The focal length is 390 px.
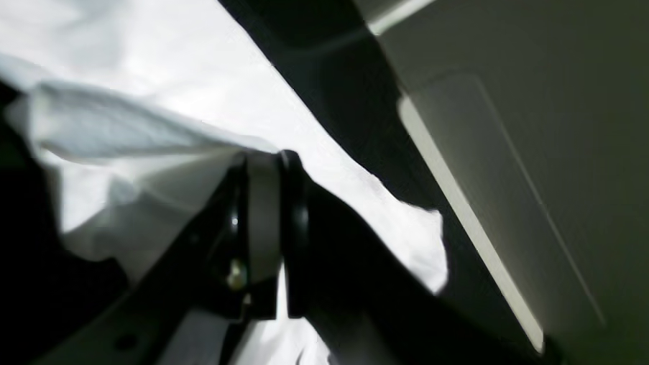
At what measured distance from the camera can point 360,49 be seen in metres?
0.580

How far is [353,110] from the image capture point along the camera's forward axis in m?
0.523

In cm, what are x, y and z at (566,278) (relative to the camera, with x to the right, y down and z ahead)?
(40.2, 16.2, 71.8)

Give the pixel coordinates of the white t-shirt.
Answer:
(127, 129)

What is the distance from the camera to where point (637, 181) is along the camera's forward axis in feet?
1.974

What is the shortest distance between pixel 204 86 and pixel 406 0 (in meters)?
0.375

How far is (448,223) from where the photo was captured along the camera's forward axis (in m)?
0.625

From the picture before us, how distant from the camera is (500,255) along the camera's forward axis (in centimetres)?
73.9

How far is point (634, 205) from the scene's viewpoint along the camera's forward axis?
0.619 m

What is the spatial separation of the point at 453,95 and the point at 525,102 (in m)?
0.096

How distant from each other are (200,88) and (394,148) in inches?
12.25

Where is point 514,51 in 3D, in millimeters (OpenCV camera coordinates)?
(254, -178, 575)

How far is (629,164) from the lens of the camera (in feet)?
1.947

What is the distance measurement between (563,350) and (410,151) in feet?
1.691

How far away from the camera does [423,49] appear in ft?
2.018
